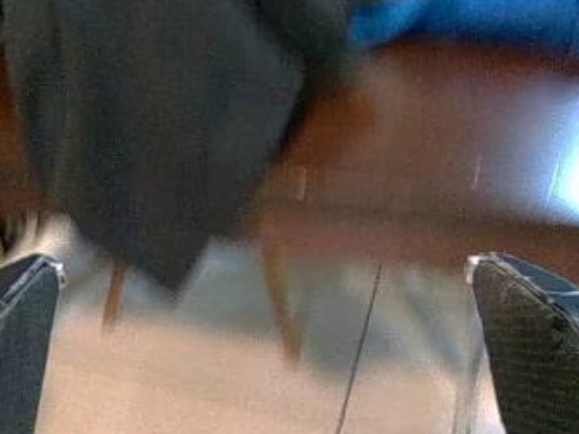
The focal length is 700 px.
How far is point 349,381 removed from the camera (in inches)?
43.52

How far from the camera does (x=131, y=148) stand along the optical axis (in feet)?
1.381

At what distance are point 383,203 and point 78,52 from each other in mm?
199

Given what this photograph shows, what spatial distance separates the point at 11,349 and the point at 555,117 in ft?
1.361

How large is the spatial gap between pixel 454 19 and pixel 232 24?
199 millimetres

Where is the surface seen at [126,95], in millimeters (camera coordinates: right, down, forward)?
(-98, -73, 413)

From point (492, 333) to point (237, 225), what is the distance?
32.9cm

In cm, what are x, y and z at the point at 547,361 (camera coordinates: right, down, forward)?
(3.2, 1.8, 9.2)

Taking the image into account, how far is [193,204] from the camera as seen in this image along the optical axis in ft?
1.379

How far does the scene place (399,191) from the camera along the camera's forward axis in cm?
40.0

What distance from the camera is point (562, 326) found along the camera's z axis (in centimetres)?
9.0

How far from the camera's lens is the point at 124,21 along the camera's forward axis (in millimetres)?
403

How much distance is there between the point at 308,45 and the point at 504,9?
16.2cm

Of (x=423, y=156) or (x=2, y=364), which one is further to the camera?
(x=423, y=156)

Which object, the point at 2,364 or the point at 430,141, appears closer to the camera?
the point at 2,364

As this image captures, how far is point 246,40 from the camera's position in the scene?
41.0 cm

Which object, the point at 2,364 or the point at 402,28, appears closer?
the point at 2,364

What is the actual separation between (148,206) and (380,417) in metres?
0.729

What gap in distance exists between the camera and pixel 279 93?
16.51 inches

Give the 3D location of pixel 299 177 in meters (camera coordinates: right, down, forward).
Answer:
(0.005, -0.023, 0.414)

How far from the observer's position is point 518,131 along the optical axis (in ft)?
1.426
